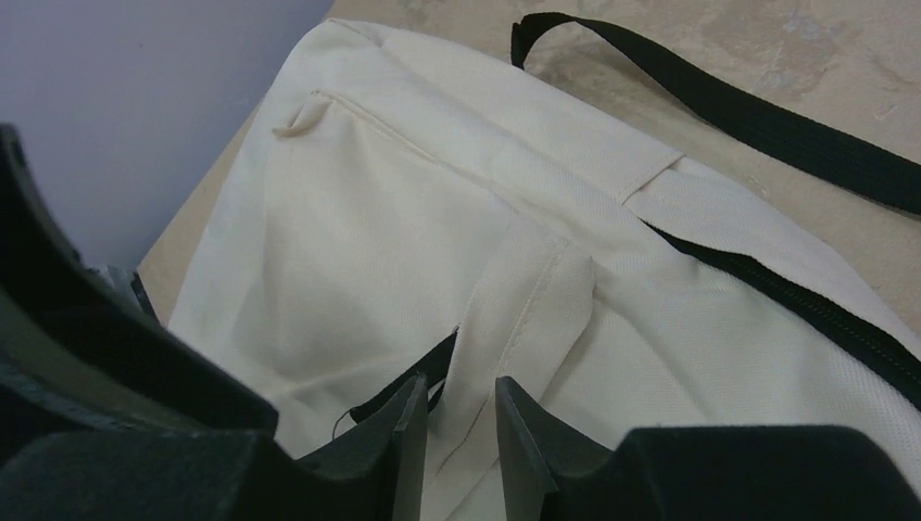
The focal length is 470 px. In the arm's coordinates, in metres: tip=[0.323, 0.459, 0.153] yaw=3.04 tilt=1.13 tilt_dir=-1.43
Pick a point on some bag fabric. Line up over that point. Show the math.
Bag fabric: at (445, 201)
Where the gripper would land: (573, 404)
Offset right in the image ≈ -0.022 m
Offset up in the image ≈ 0.080 m
Image right, in the arm's axes = (cos(yaw), sin(yaw)) = (cos(3.04), sin(3.04)) = (-0.995, 0.101)
Image up, in the arm's axes = (-sin(yaw), cos(yaw)) = (-0.101, -0.995)
Move = offset right × image right + offset up × image up = -0.022 × (-0.995, 0.101) + 0.080 × (-0.101, -0.995) = (0.014, -0.082) m
New position = tip + move = (0.323, 0.459) + (0.014, -0.082) = (0.337, 0.377) m
Length of the move = √(0.014² + (-0.082)²) = 0.083 m
Lined up before moving (within 0.02 m)? 0.083 ≥ 0.02, so no
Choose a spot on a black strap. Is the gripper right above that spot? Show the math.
Black strap: at (814, 147)
Where the gripper would land: (573, 404)
Offset right in the image ≈ 0.136 m
Offset up in the image ≈ 0.120 m
Image right, in the arm's axes = (cos(yaw), sin(yaw)) = (cos(3.04), sin(3.04)) = (-0.995, 0.101)
Image up, in the arm's axes = (-sin(yaw), cos(yaw)) = (-0.101, -0.995)
Move = offset right × image right + offset up × image up = 0.136 × (-0.995, 0.101) + 0.120 × (-0.101, -0.995) = (-0.147, -0.106) m
New position = tip + move = (0.323, 0.459) + (-0.147, -0.106) = (0.176, 0.353) m
Length of the move = √((-0.147)² + (-0.106)²) = 0.181 m
Lined up (within 0.02 m)? 0.181 ≥ 0.02, so no
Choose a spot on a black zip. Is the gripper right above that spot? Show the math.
Black zip: at (861, 339)
Where the gripper would land: (573, 404)
Offset right in the image ≈ 0.112 m
Offset up in the image ≈ 0.009 m
Image right, in the arm's axes = (cos(yaw), sin(yaw)) = (cos(3.04), sin(3.04)) = (-0.995, 0.101)
Image up, in the arm's axes = (-sin(yaw), cos(yaw)) = (-0.101, -0.995)
Move = offset right × image right + offset up × image up = 0.112 × (-0.995, 0.101) + 0.009 × (-0.101, -0.995) = (-0.112, 0.002) m
New position = tip + move = (0.323, 0.459) + (-0.112, 0.002) = (0.211, 0.461) m
Length of the move = √((-0.112)² + 0.002²) = 0.112 m
Lined up (within 0.02 m)? 0.112 ≥ 0.02, so no
